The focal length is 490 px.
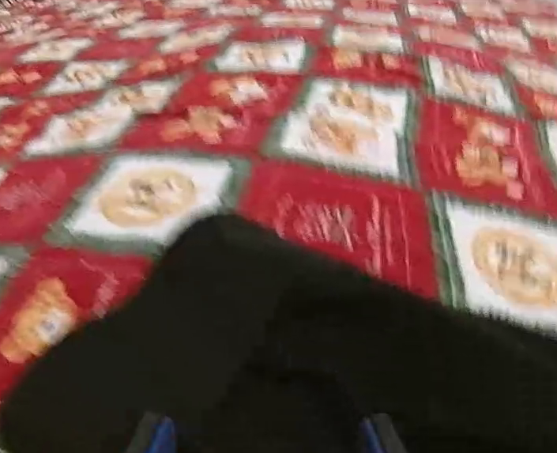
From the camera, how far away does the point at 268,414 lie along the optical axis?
0.401 ft

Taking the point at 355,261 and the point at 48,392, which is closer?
the point at 48,392

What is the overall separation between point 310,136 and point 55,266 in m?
0.18

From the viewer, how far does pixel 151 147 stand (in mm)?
299

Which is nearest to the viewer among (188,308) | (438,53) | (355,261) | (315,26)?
(188,308)

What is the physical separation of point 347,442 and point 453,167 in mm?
212

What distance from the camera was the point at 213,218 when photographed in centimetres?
18.5

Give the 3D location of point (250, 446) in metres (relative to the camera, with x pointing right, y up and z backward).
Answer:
(-0.007, -0.056, -0.115)

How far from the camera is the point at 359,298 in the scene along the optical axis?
150 mm

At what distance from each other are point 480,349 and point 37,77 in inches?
20.17

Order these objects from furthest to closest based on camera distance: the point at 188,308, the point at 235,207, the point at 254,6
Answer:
1. the point at 254,6
2. the point at 235,207
3. the point at 188,308

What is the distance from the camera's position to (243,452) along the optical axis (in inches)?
4.45

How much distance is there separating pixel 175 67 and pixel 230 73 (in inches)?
2.58

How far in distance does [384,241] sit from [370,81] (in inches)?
8.48

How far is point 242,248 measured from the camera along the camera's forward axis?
17.0 cm

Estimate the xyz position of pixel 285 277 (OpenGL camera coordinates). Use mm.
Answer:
(2, -17, -158)

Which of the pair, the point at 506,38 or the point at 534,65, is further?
the point at 506,38

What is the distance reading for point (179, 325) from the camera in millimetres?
147

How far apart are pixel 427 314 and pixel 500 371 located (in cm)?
2.9

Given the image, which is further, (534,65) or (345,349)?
(534,65)

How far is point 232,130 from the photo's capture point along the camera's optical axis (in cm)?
31.4

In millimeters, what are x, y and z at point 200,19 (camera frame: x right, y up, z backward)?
(-104, 288, -618)

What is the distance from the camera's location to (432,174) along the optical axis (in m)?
0.27
